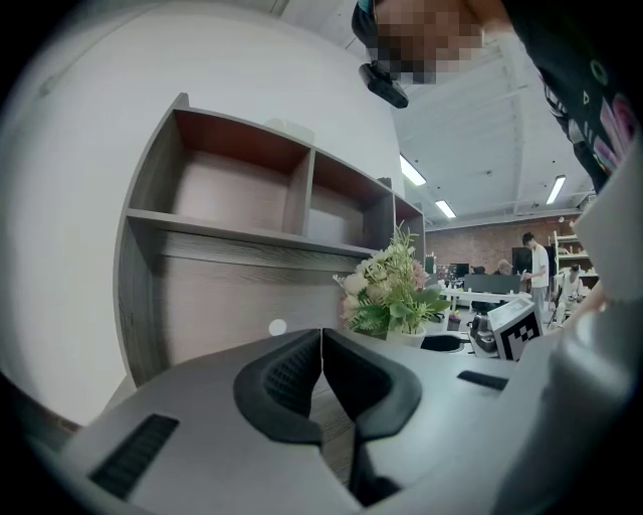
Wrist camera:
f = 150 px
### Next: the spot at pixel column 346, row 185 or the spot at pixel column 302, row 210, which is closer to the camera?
spot at pixel column 302, row 210

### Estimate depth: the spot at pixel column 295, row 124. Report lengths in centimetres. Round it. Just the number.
32

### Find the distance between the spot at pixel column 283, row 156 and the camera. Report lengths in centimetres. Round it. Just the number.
33

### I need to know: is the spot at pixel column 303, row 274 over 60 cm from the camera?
no

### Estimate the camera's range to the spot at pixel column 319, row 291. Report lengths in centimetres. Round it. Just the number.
46

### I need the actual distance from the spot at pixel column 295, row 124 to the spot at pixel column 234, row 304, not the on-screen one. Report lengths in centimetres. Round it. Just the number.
49

